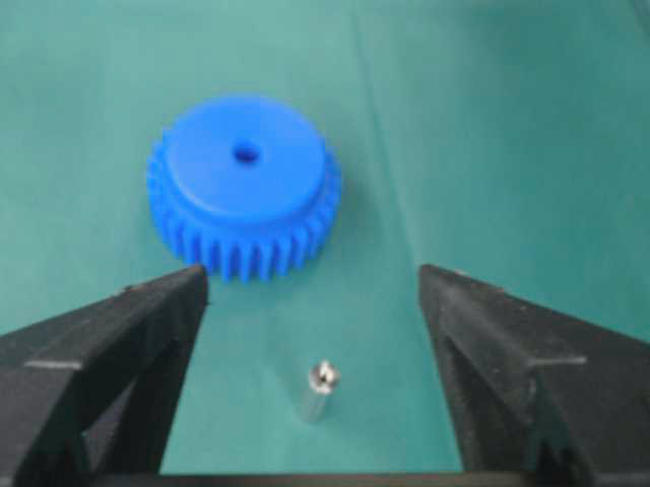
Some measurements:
The spot at (279,206) lies at roughly 27 cm from the camera.
Seen from the camera, the spot at (621,269) lies at a depth of 32 cm.
By my estimate, the spot at (424,216) is 33 cm from the camera.
Between the spot at (586,356) and the spot at (236,347), the more distant from the lens is the spot at (236,347).
The image puts the spot at (169,112) at a depth of 35 cm.
